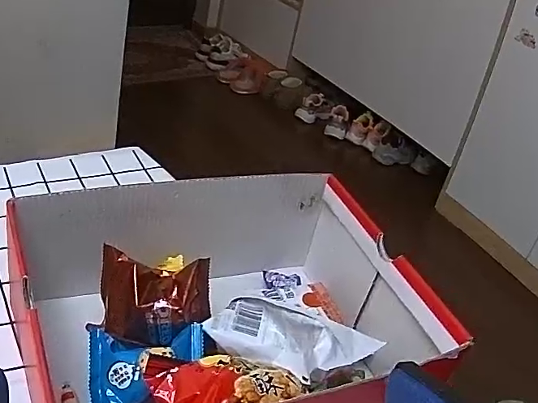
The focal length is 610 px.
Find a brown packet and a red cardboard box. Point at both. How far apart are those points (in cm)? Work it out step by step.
Brown packet: pixel (148, 303), depth ≈ 43.9 cm
Red cardboard box: pixel (301, 222), depth ≈ 55.3 cm
Difference in the image plane ≈ 14.4 cm
Depth difference = 55.3 − 43.9 = 11.4 cm
Total distance = √(difference in the image plane² + depth difference²) = √(14.4² + 11.4²) = 18.4 cm
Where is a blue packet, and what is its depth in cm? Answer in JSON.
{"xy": [116, 387], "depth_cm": 41.1}
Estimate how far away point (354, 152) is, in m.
2.42
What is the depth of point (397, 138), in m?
2.37
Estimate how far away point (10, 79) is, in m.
1.30
